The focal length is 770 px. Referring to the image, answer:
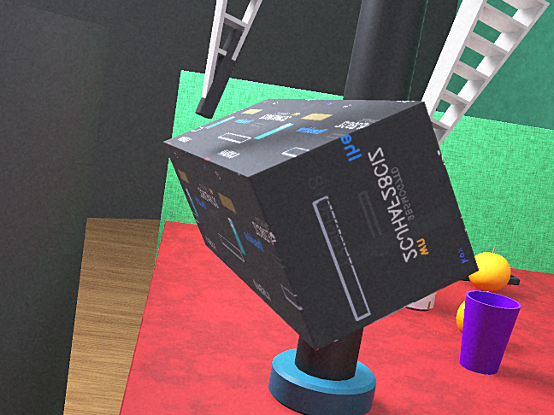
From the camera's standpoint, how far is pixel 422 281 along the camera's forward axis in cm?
26.6

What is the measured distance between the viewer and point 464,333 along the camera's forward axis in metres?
1.020

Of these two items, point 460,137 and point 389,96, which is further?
point 460,137

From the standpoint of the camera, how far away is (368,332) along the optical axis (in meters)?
1.100

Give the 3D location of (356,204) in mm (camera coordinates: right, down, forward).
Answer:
(26, -1, 255)

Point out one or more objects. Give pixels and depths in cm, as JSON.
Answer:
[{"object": "cup", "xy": [486, 330], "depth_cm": 99.4}, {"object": "box", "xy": [327, 208], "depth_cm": 25.2}]

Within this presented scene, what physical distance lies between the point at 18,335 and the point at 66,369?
2.002 feet

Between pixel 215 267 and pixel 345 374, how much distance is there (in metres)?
0.518

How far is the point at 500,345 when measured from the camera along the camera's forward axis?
1001 mm

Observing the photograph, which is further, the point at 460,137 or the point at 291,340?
the point at 460,137

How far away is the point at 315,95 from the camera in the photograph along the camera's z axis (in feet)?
5.152

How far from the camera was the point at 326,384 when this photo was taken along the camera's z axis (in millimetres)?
804

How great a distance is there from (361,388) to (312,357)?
0.060 meters

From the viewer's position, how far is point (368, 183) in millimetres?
255

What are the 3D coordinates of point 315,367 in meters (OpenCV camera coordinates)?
(0.041, 0.170, 0.817)

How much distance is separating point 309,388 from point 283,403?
0.038m

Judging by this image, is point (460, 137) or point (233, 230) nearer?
point (233, 230)

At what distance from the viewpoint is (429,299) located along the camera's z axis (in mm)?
1244
